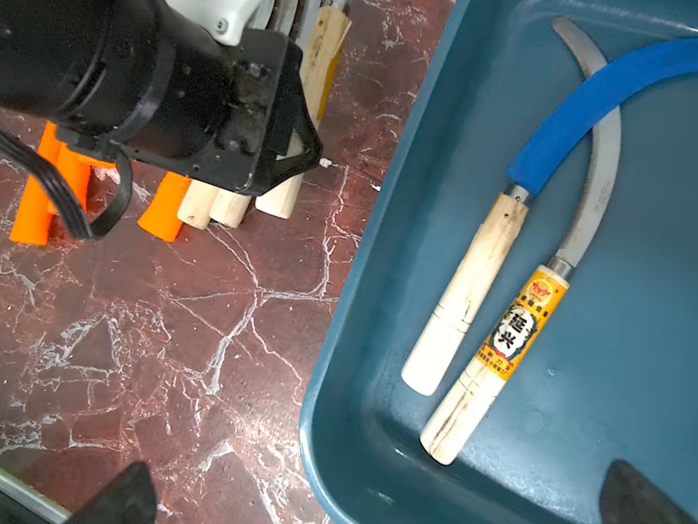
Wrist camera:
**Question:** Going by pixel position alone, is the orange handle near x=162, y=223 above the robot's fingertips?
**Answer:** yes

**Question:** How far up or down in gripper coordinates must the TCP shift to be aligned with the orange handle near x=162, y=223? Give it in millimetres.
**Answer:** 62 millimetres down

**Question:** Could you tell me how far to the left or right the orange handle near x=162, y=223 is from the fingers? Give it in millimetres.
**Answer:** 165 millimetres left

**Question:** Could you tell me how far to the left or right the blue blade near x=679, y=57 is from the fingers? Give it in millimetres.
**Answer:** 190 millimetres right

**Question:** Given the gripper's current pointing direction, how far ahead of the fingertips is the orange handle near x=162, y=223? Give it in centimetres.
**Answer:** 24.7 centimetres

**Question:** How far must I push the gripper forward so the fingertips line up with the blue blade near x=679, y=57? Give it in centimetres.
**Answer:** 23.6 centimetres

